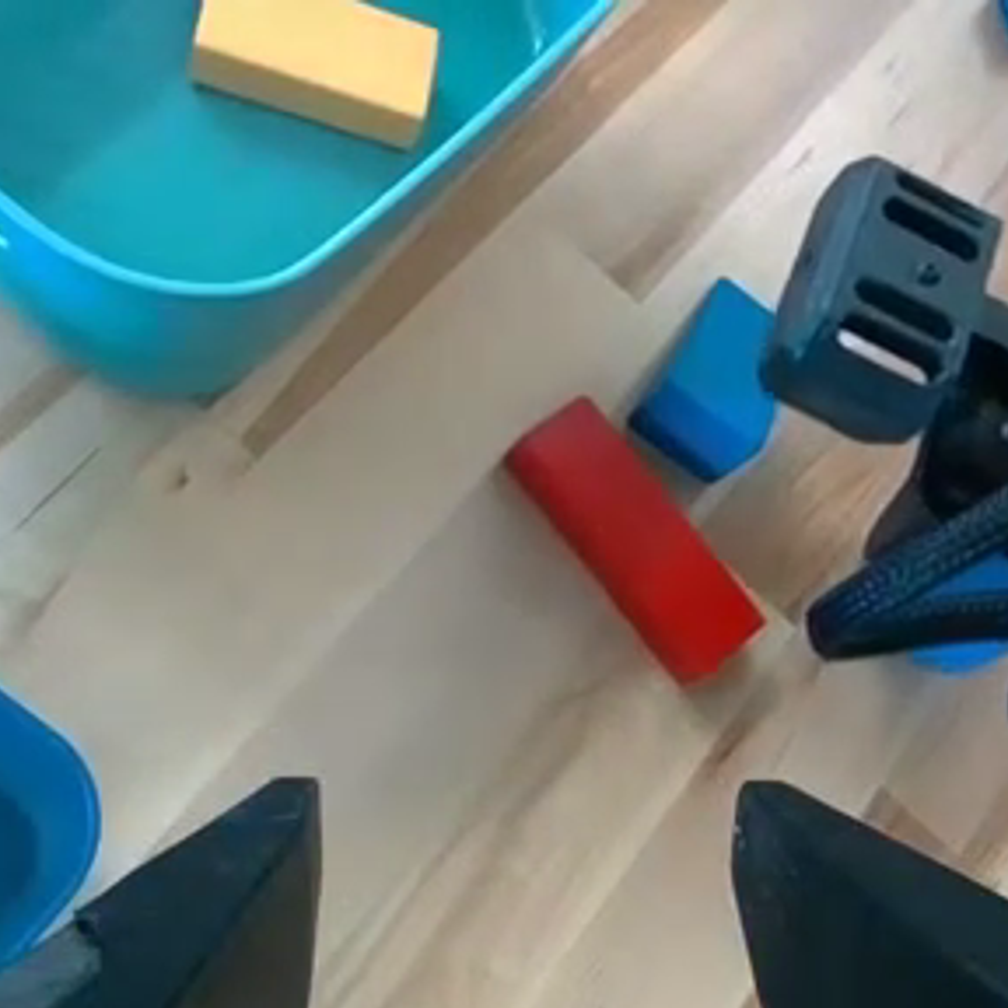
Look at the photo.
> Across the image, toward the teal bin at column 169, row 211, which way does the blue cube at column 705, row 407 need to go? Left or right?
Left
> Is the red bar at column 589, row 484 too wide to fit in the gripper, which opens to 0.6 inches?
Yep
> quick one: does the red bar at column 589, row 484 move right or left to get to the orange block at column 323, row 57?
Left
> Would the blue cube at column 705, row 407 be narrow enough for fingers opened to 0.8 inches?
Nope
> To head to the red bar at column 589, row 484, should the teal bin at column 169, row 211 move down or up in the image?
Down
